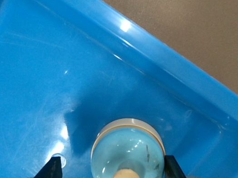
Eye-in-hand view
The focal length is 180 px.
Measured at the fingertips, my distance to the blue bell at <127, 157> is 4.3 centimeters.
